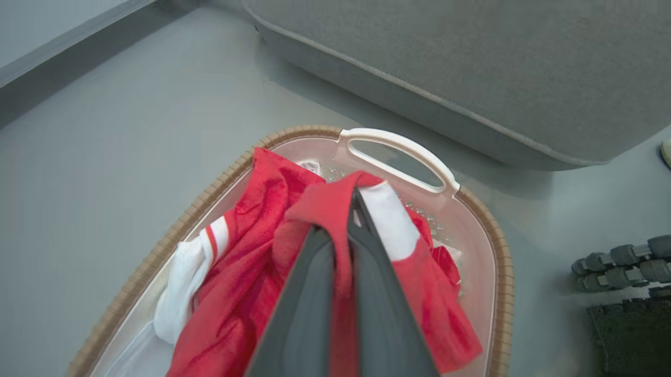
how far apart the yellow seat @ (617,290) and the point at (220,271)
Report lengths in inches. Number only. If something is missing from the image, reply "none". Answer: none
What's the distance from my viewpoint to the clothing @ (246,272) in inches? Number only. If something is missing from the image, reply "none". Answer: 6.3
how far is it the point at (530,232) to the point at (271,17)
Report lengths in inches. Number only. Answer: 17.2
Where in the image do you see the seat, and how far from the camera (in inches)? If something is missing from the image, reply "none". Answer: (472,63), 9.9 inches
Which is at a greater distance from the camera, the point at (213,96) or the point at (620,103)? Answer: point at (213,96)
